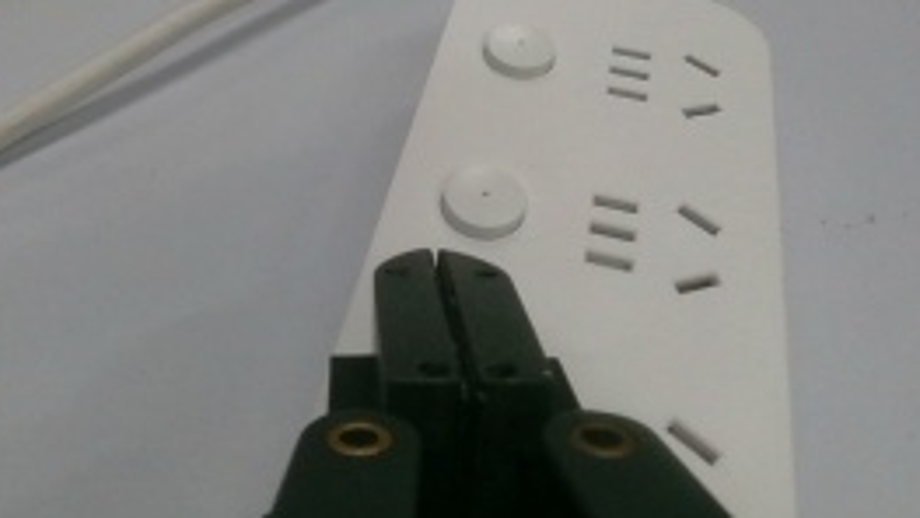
What 3D move in camera directions (left/right, up/down, forward/back) takes the round button seen at (484, 197) to the position of the white power strip seen at (613, 208)? Give it in m. Count left and up and forward as positive. Answer: (-0.023, -0.002, 0.001)
For grasp planning: is the width of the round button more than 0.034 metres? Answer: no
